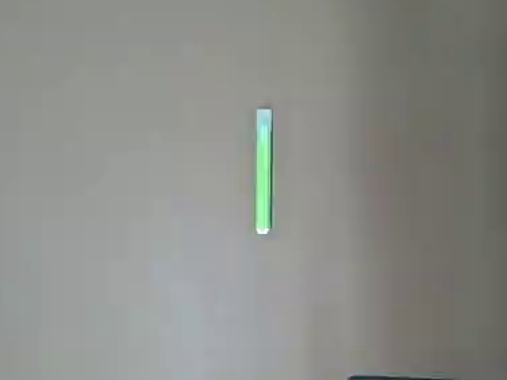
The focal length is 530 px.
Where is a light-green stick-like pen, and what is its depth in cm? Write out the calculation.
Position in the image: (264, 114)
Edges: (263, 108), (263, 233)
Size in the image = 233 - 108 = 125 px
Physical size: about 13.3 cm
Depth = focal length * physical size / size in the image = 530 * 13.3 / 125 = 56.4 cm
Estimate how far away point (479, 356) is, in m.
0.606
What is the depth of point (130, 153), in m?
0.568
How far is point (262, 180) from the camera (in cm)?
56.7
